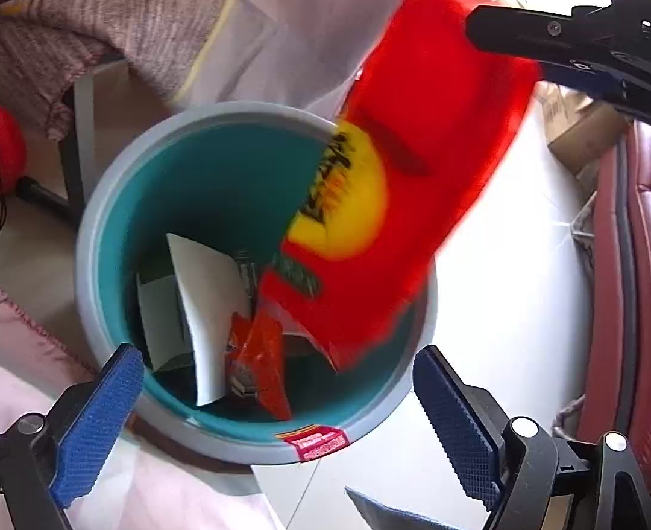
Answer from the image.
In the depth comparison of the spot at pixel <255, 125> and the red sticker located at <320, 443>, the closer one is the red sticker located at <320, 443>.
Straight-line distance, the red sticker located at <320, 443> to the spot at pixel <381, 408>: 44 millimetres.
The scene depth at the spot at pixel <55, 376> is 139 millimetres.
The picture puts the spot at pixel <486, 208> at a depth of 995 millimetres.
